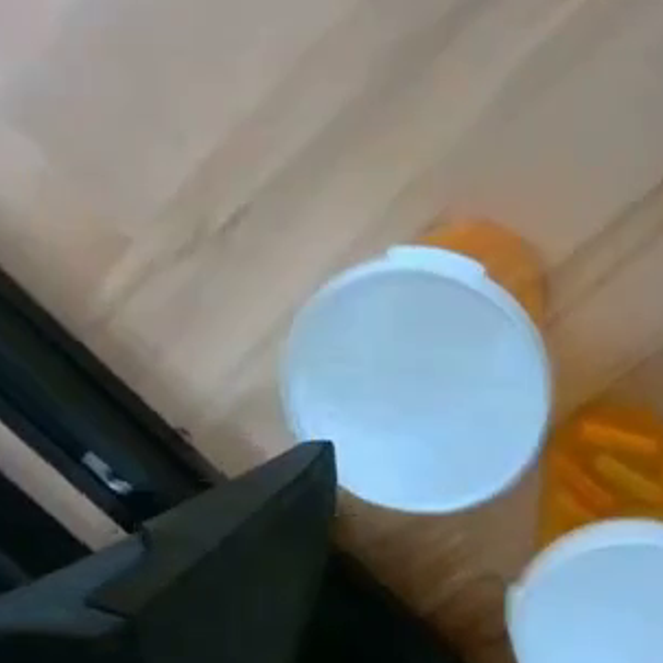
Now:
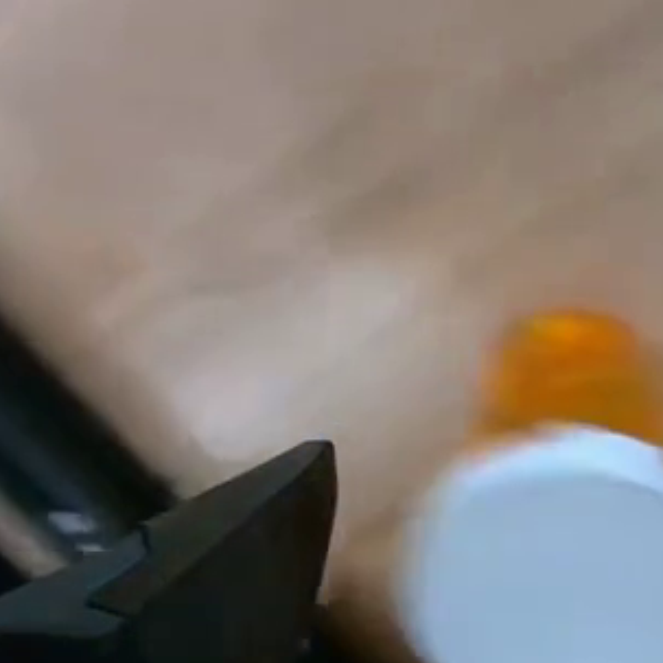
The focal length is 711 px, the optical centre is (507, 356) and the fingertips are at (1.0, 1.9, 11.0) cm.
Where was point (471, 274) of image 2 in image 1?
[397, 206]
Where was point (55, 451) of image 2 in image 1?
[81, 407]
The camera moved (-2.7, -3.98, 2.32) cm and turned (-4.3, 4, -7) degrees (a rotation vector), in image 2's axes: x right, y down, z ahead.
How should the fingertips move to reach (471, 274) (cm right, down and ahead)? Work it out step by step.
Match in image 1: (397, 206)
Lens distortion: small
With the camera's turn undone = (397, 206) rotated by (4.3, -4, 7) degrees = (366, 131)
Disparity in y = 131 - 274 = -143 px
Pixels from centre = 131 - 356 = -225 px
Depth = (focal length * move down - pixels from centre * move ahead) / disparity = (711 * (-3.98) - (-225) * 2.32) / (-143) = (-2829.78 - (-522)) / (-143) = -2307.78 / (-143) = 16.1 cm
Right of the camera = (x - centre x) * depth / focal length = (471 - 507) * 16.1 / 711 = -0.8 cm
Down from the camera = (y - centre y) * depth / focal length = (274 - 356) * 16.1 / 711 = -1.9 cm
Offset = (right, down, depth) - fingertips = (-0.8, -1.9, 16.1) - (1.0, 1.9, 11.0) = (-1.8, -3.8, 5.1) cm
Between the fingers? no
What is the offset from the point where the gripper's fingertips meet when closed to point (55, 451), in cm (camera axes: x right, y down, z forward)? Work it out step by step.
Match in image 1: (81, 407)
Lens distortion: small
With the camera's turn undone = (81, 407) rotated by (4.3, -4, 7) degrees = (11, 297)
Disparity in y = 297 - 451 = -154 px
Pixels from centre = 297 - 356 = -59 px
Depth = (focal length * move down - pixels from centre * move ahead) / disparity = (711 * (-3.98) - (-59) * 2.32) / (-154) = (-2829.78 - (-136.88)) / (-154) = -2692.9 / (-154) = 17.5 cm
Right of the camera ~ -11.3 cm
Down from the camera ~ 2.4 cm
Offset = (right, down, depth) - fingertips = (-11.3, 2.4, 17.5) - (1.0, 1.9, 11.0) = (-12.3, 0.5, 6.5) cm
Between the fingers? no
